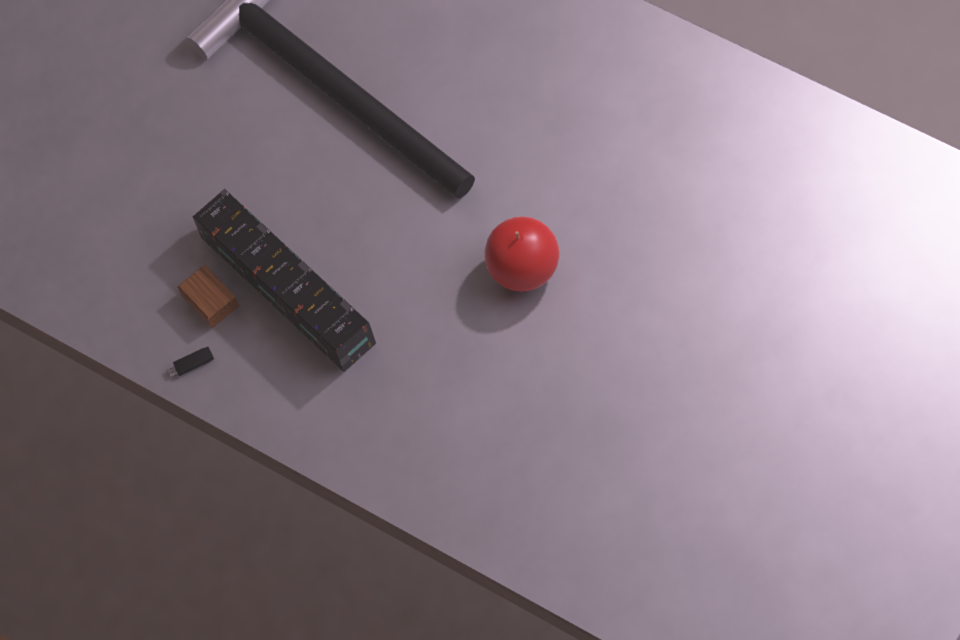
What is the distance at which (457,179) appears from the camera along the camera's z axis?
2859mm

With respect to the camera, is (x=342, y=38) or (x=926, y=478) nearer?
(x=926, y=478)

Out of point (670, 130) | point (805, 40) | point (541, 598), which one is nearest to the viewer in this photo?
point (541, 598)

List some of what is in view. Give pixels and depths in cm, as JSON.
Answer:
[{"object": "block", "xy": [208, 296], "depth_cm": 284.2}]

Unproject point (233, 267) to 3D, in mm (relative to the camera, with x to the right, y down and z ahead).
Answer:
(-217, -46, 2871)

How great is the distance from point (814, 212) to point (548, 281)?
238mm

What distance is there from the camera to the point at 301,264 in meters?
2.820

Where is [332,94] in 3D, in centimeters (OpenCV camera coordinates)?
(-13.2, -20.2, 291.9)

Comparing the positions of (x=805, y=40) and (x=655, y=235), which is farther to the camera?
(x=805, y=40)

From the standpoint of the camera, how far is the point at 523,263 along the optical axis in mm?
2784

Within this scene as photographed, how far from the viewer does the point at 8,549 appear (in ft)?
11.383

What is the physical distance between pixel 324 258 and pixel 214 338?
0.120m

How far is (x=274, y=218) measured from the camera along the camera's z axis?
289.2 centimetres

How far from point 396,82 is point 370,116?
0.184ft

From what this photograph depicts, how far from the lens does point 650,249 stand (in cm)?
283.5

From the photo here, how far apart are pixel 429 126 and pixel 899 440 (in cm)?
51.5

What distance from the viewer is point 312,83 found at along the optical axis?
2938mm

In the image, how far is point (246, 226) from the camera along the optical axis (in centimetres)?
284.2
